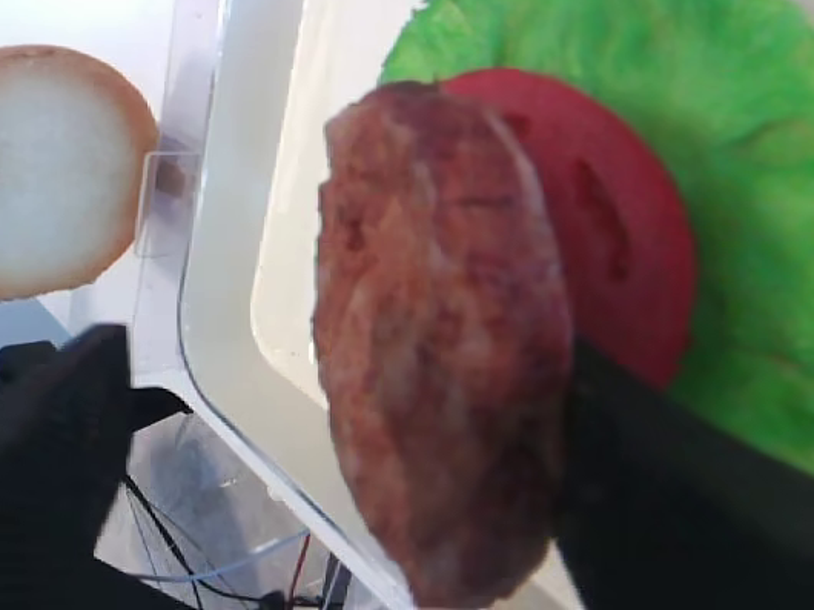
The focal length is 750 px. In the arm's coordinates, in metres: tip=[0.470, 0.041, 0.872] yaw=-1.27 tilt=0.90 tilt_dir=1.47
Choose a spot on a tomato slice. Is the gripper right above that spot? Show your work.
Tomato slice: at (622, 249)
Where the gripper would land: (585, 311)
Offset right in the picture ≈ 0.025 m
Offset up in the picture ≈ 0.019 m
Picture right, in the arm's axes = (cos(yaw), sin(yaw)) = (cos(-1.27), sin(-1.27)) = (0.296, -0.955)
Picture up, in the arm's axes = (-sin(yaw), cos(yaw)) = (0.955, 0.296)
Move = offset right × picture right + offset up × picture up = 0.025 × (0.296, -0.955) + 0.019 × (0.955, 0.296) = (0.026, -0.018) m
Goal = tip + move = (0.470, 0.041) + (0.026, -0.018) = (0.496, 0.023) m
Length of the move = √(0.026² + (-0.018)²) = 0.032 m
Lined up (within 0.02 m)? 0.032 ≥ 0.02, so no
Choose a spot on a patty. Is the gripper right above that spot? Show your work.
Patty: at (446, 351)
Where the gripper would land: (585, 311)
Offset right in the picture ≈ 0.027 m, after correcting for the viewing angle (in raw pixels, the point is left of the landing spot)
Offset up in the picture ≈ 0.009 m, after correcting for the viewing angle (in raw pixels, the point is below the landing spot)
Picture right, in the arm's axes = (cos(yaw), sin(yaw)) = (cos(-1.27), sin(-1.27)) = (0.296, -0.955)
Picture up, in the arm's axes = (-sin(yaw), cos(yaw)) = (0.955, 0.296)
Move = offset right × picture right + offset up × picture up = 0.027 × (0.296, -0.955) + 0.009 × (0.955, 0.296) = (0.017, -0.023) m
Goal = tip + move = (0.470, 0.041) + (0.017, -0.023) = (0.487, 0.018) m
Length of the move = √(0.017² + (-0.023)²) = 0.029 m
Lined up (within 0.02 m)? 0.029 ≥ 0.02, so no
